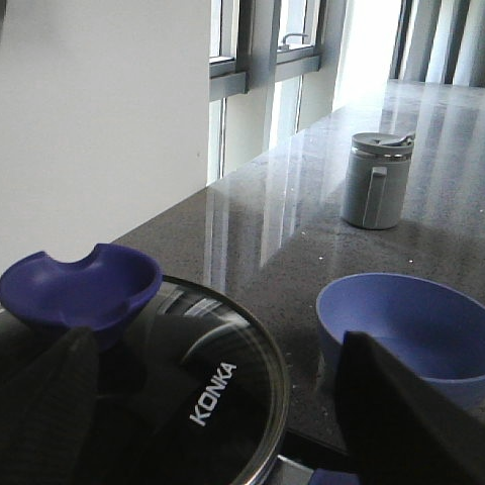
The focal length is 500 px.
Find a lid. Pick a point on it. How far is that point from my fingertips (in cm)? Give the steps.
Where the fingertips would meet: pixel (219, 363), depth ~ 11.6 cm
Lid: pixel (380, 143), depth ~ 71.4 cm
Ahead = object depth - fingertip depth = 71.4 - 11.6 = 59.8 cm
Right of the fingertips ~ 22.8 cm
Down from the fingertips ~ -14.5 cm
Straight-line distance = sqrt(ahead**2 + right**2 + down**2) = sqrt(59.8**2 + 22.8**2 + (-14.5)**2) = 65.6 cm
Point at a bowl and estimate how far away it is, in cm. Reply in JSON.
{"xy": [100, 292], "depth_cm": 19.9}
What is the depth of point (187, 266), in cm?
60.1
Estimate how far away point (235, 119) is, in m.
1.716
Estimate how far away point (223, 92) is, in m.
1.554
